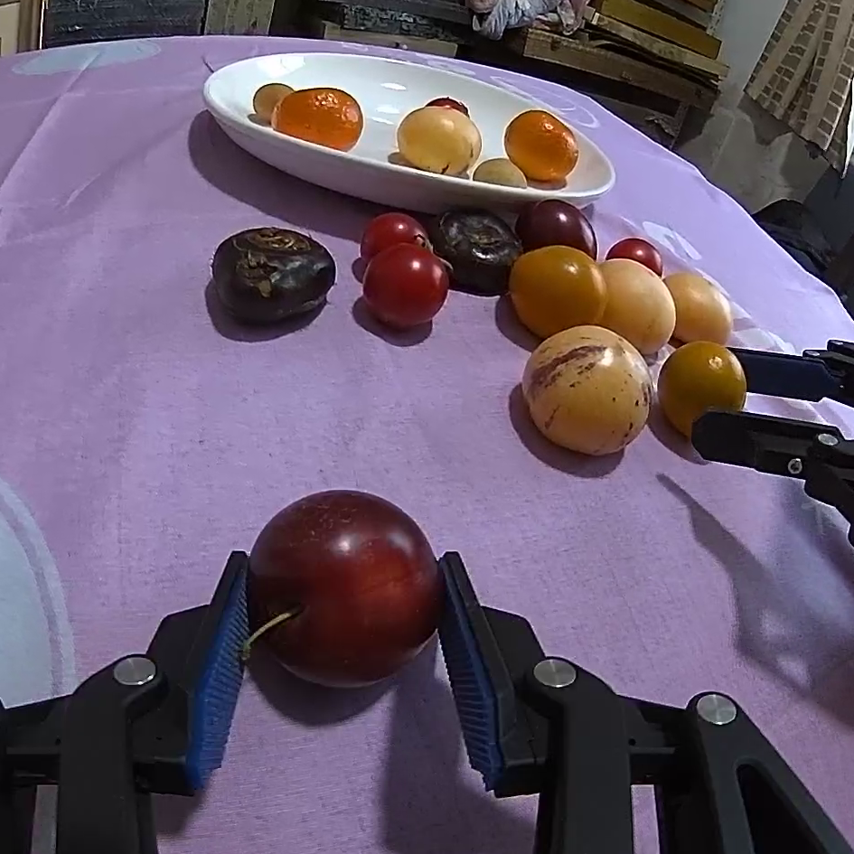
A card covers exactly one half of the image, right or left. Which half must it be if the dark brown fruit at (271, 273) is showing?
A) right
B) left
Answer: A
In a mirror-image copy of the picture, is the dark brown fruit at (271, 273) farther left than the small red tomato at (407, 285)?
A) yes
B) no
Answer: B
